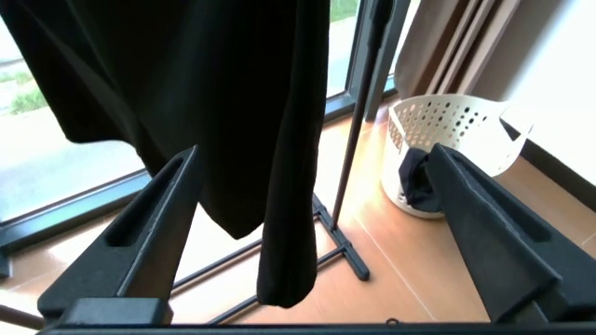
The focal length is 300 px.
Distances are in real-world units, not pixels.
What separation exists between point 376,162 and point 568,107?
2.373 feet

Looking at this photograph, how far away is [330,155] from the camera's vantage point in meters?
1.336

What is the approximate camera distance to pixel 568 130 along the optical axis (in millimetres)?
1140

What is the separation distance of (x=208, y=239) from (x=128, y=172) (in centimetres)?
43.6

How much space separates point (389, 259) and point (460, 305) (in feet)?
0.844

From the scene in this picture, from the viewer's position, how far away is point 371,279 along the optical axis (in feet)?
3.356

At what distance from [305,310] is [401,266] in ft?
1.202

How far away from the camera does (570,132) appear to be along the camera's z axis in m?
1.136

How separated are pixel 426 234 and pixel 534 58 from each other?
2.395ft

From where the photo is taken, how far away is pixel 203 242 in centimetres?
111.7

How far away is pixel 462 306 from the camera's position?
0.979 meters

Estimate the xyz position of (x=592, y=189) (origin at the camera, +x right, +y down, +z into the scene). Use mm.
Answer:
(1125, 73, 1138)

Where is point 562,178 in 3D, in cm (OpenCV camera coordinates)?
(108.4, 3.3, 122.0)

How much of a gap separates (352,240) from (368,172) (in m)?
0.332

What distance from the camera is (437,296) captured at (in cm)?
99.6

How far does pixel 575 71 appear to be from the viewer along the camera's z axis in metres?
1.055

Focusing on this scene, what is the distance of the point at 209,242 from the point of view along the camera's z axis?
1.116 meters

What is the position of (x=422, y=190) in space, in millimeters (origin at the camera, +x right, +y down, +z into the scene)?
(412, 66, 985)
